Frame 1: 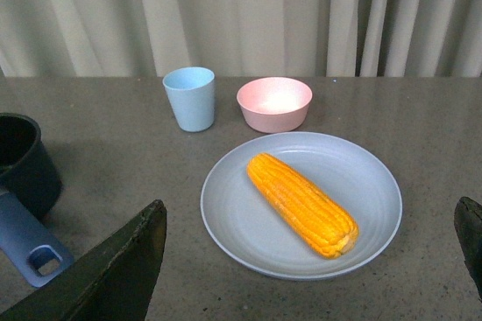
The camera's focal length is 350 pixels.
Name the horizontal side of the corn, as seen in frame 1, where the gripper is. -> Left
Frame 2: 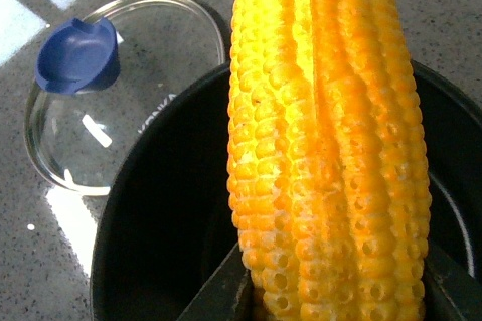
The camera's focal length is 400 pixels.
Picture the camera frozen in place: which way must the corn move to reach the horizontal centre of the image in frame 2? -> Left
